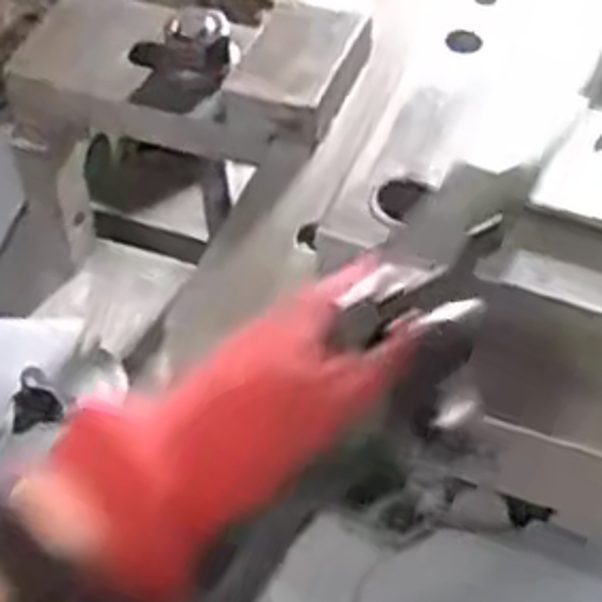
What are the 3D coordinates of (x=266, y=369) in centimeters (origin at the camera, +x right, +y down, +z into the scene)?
(-1.0, 2.0, 38.3)

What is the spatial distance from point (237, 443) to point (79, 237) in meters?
0.444

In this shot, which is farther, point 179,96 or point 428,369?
point 179,96

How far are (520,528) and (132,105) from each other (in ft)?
0.967

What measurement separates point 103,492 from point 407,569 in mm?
297

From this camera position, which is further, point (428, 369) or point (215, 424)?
point (428, 369)

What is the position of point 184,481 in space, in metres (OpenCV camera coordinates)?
(-0.033, 0.051, 0.366)

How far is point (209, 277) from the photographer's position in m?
0.603

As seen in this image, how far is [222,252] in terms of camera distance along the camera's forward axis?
0.610m

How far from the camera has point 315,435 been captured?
1.242ft

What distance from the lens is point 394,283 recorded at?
41.3cm

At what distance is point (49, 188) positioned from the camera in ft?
2.476

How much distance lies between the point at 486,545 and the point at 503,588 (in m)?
0.025

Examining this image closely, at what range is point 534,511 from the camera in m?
0.655

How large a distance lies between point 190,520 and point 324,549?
0.831 ft

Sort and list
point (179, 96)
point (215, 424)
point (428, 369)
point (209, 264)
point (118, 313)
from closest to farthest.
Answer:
point (215, 424) → point (428, 369) → point (209, 264) → point (179, 96) → point (118, 313)

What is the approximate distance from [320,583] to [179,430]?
26.5 centimetres

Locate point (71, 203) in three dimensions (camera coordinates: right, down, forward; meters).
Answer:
(-0.135, -0.057, 0.775)

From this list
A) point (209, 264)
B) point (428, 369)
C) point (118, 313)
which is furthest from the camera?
point (118, 313)

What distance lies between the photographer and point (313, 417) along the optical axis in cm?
37.8

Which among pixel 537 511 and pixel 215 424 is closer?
pixel 215 424

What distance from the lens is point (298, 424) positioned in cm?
37.7

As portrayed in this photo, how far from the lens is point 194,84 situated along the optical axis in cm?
68.4
